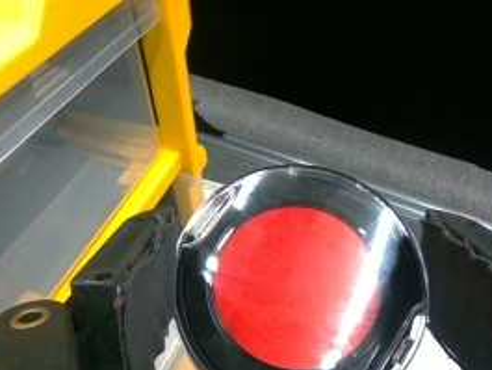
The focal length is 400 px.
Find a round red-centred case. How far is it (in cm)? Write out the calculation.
Location: (299, 289)
Edge pixels: (179, 292), (426, 292)
Size in pixels = 426 - 179 = 247 px
Actual size ≈ 5.1 cm
Depth = focal length × actual size / size in pixels = 400 × 5.1 / 247 = 8.3 cm
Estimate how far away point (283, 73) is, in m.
1.307
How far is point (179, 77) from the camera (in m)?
0.175
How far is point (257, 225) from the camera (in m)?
0.088
